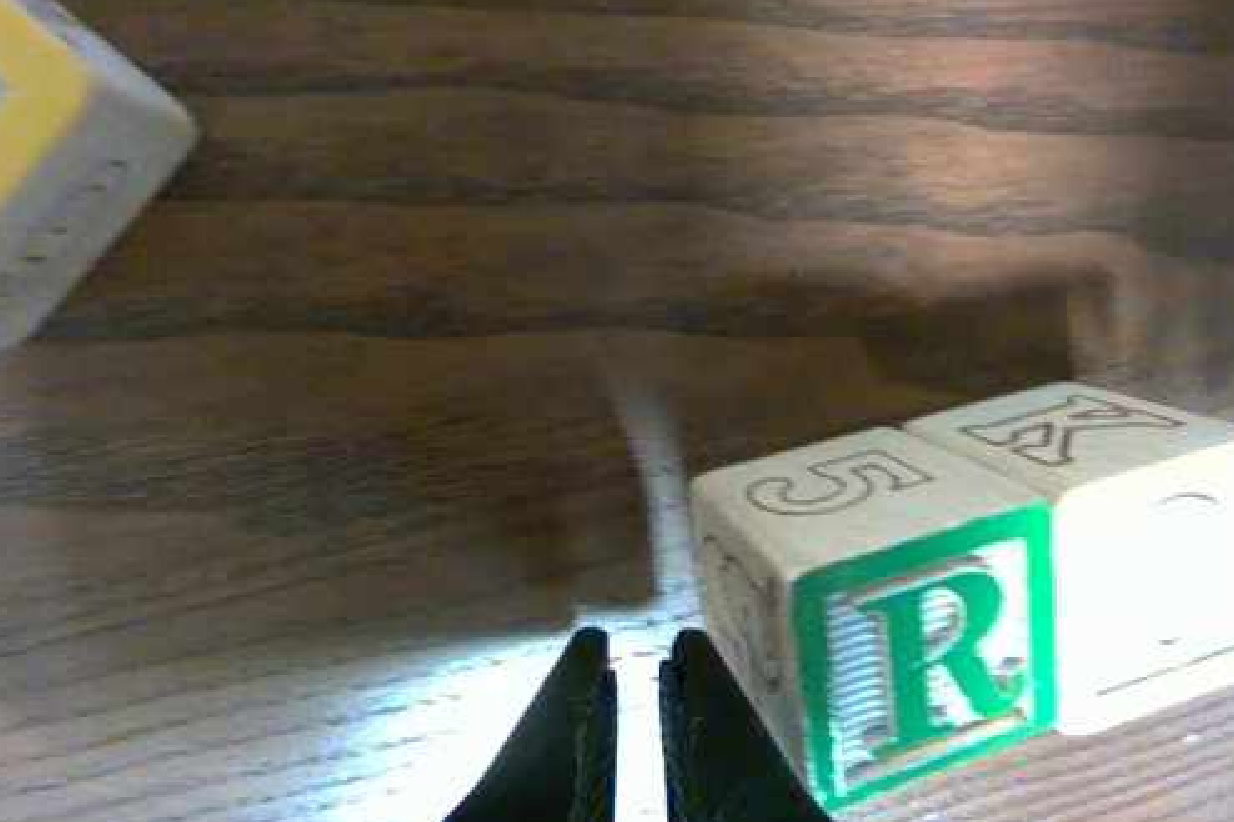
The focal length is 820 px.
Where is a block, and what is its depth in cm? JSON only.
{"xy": [1157, 475], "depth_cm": 8.6}
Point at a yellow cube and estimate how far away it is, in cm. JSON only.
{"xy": [8, 141], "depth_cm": 5.3}
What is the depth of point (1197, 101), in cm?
11.3
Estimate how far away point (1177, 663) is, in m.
0.091
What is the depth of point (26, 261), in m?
0.065
